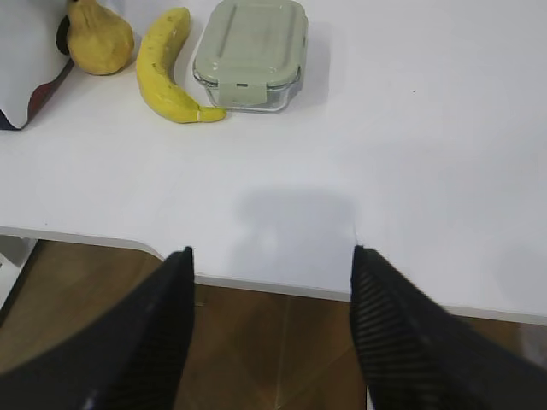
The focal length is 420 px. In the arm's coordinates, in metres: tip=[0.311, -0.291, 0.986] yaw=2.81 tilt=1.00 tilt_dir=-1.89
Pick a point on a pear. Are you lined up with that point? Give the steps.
Pear: pixel (98, 38)
Spot straight below the gripper: (273, 385)
Error right in the picture ≈ -0.178 m
Error up in the picture ≈ 0.334 m
Picture right, in the arm's axes = (cos(yaw), sin(yaw)) = (cos(2.81), sin(2.81)) = (-0.946, 0.326)
Picture up, in the arm's axes = (-sin(yaw), cos(yaw)) = (-0.326, -0.946)
Move = error right * picture right + error up * picture up = -0.178 * (-0.946, 0.326) + 0.334 * (-0.326, -0.946) = (0.060, -0.374) m
Goal = tip + move = (0.311, -0.291) + (0.060, -0.374) = (0.371, -0.665) m
Distance to move = sqrt(0.060^2 + (-0.374)^2) = 0.379 m
Lined up (within 0.02 m)? 0.379 >= 0.02, so no
